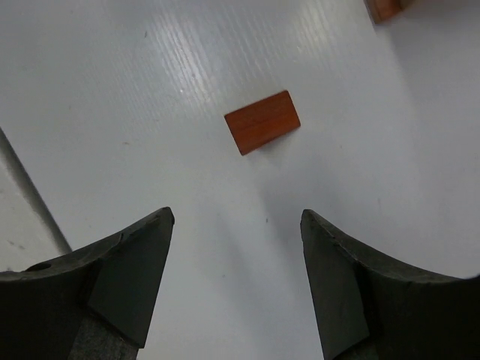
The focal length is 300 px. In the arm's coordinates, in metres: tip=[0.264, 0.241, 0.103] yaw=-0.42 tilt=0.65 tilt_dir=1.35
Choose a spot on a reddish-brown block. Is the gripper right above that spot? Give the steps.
Reddish-brown block: pixel (259, 123)
Where the gripper would land: (258, 174)
Gap right in the image ~ 0.003 m
Gap up in the image ~ 0.042 m
Image right, in the arm's axes = (cos(yaw), sin(yaw)) = (cos(-0.42), sin(-0.42)) = (0.913, -0.408)
Image up, in the arm's axes = (-sin(yaw), cos(yaw)) = (0.408, 0.913)
Move = gap right * image right + gap up * image up = 0.003 * (0.913, -0.408) + 0.042 * (0.408, 0.913) = (0.020, 0.037) m
Target = tip + move = (0.264, 0.241) + (0.020, 0.037) = (0.284, 0.278) m
Length of the move = sqrt(0.020**2 + 0.037**2) = 0.042 m
Lined up (within 0.02 m)? 0.042 >= 0.02, so no
